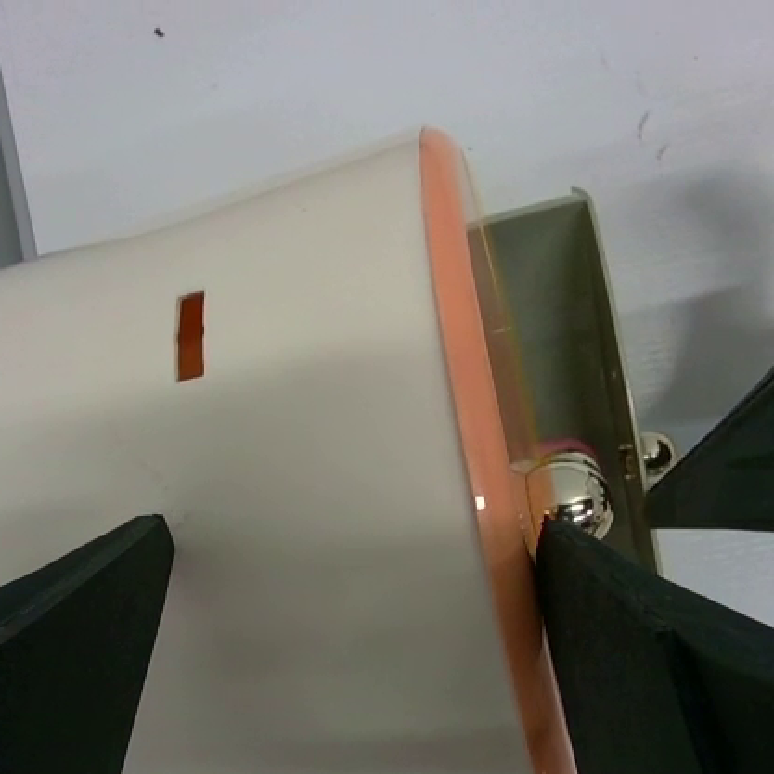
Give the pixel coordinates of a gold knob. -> column 587, row 502
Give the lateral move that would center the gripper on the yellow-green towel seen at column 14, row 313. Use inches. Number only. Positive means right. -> Not in this picture
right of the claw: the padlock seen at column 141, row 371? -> No padlock in this image
